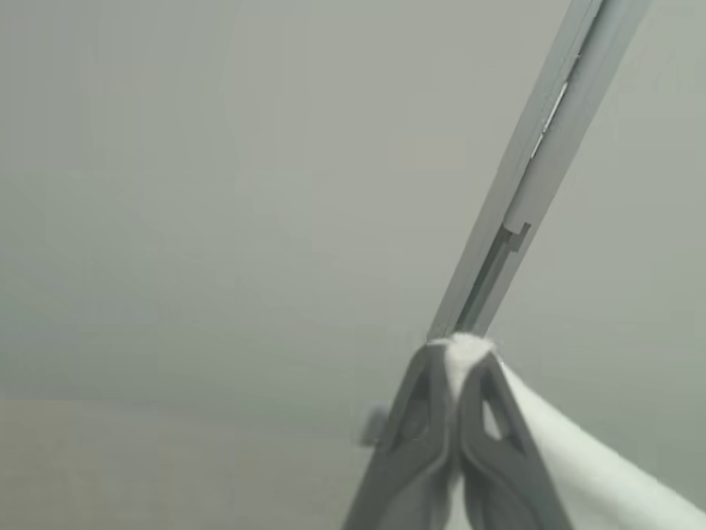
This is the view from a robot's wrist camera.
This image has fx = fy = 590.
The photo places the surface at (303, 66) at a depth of 55.2 cm.
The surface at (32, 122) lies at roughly 54.8 cm from the camera.
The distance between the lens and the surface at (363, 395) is 69.6 cm.
